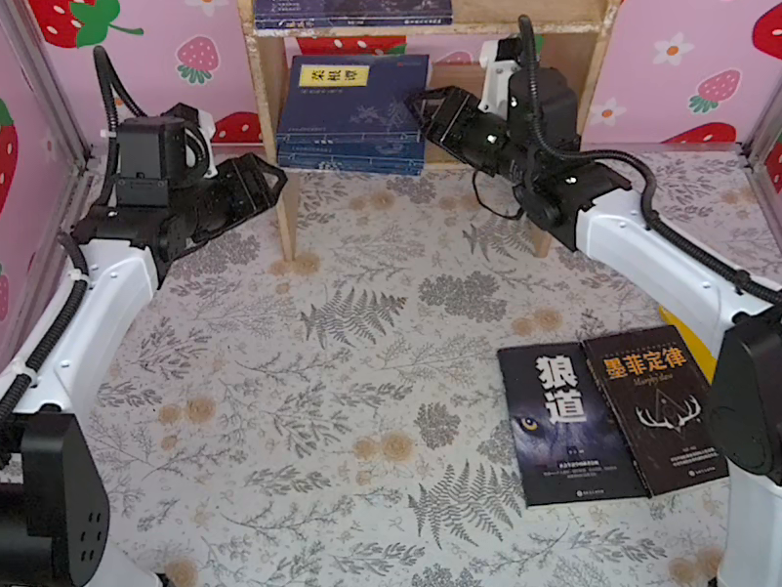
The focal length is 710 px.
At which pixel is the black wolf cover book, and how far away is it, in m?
(569, 448), 0.886 m
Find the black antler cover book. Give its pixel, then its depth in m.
(644, 377), 0.944 m
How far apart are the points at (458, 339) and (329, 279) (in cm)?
21.5
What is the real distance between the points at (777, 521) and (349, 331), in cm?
58.0
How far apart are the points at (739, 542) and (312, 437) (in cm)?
49.6
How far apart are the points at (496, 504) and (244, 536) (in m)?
0.30
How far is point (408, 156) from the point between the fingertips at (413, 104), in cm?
6.7
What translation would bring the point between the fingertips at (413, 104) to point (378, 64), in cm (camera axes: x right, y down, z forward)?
-4.3, -6.3, 6.8
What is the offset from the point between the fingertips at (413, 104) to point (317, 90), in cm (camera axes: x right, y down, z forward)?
-12.2, -3.0, 6.6
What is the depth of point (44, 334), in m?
0.51
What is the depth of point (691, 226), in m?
1.15
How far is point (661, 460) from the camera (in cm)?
87.2
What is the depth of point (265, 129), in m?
0.88
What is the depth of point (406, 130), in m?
0.86
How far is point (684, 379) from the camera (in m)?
0.95
